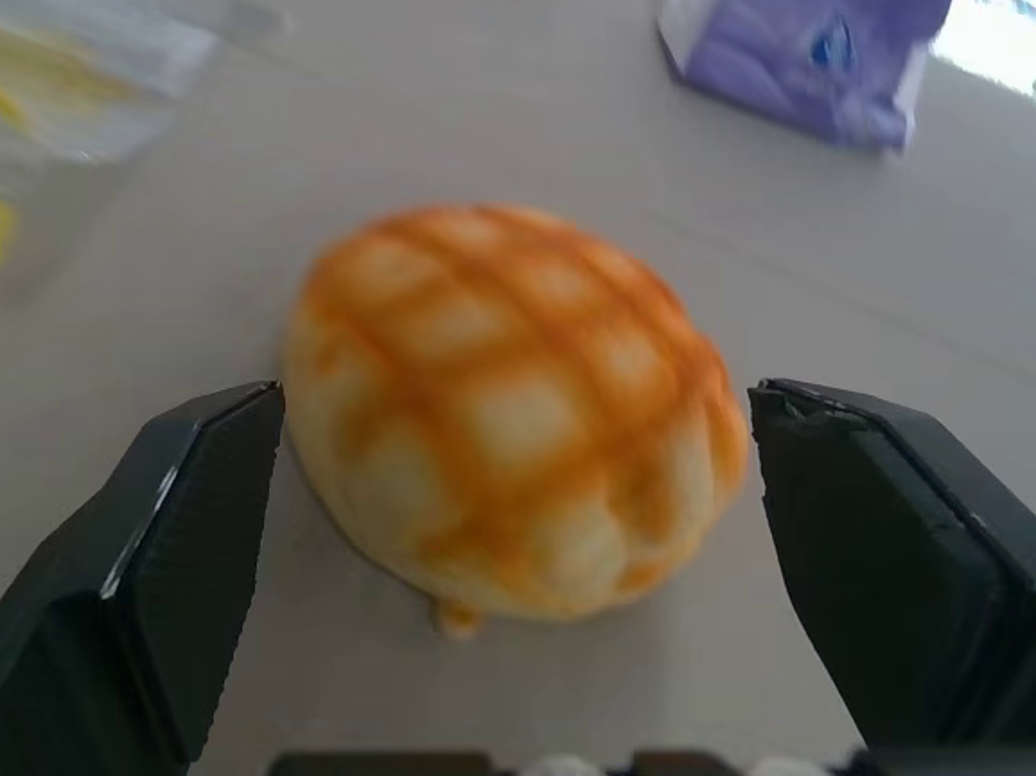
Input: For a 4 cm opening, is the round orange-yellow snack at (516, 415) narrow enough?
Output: no
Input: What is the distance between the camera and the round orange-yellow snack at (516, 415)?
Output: The depth is 11.3 cm.
